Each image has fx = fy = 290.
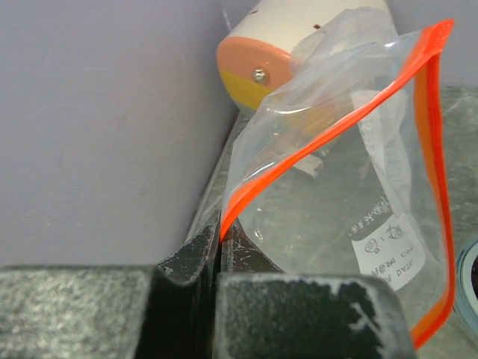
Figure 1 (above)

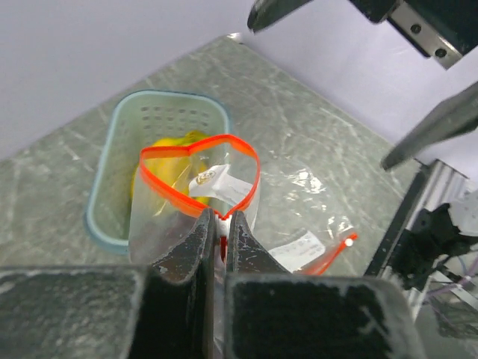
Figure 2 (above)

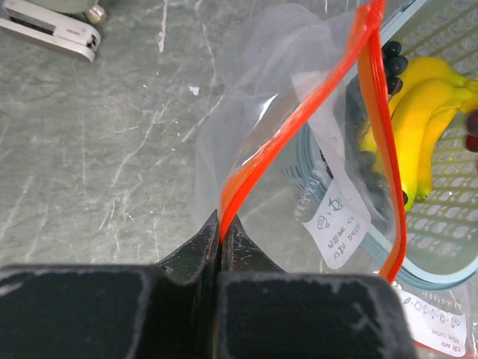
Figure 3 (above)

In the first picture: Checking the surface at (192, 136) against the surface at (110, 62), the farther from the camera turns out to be the surface at (192, 136).
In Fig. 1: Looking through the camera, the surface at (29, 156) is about 0.311 m away.
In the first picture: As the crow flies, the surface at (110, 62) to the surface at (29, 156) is 0.152 m.
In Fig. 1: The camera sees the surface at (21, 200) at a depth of 0.312 m.
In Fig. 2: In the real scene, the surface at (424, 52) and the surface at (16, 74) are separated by 0.615 m, point to point.
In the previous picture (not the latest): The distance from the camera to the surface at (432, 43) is 0.168 m.
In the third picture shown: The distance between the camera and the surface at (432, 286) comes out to 0.235 m.
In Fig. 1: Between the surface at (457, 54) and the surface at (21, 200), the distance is 0.677 m.
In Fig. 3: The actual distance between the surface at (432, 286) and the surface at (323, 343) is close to 0.254 m.
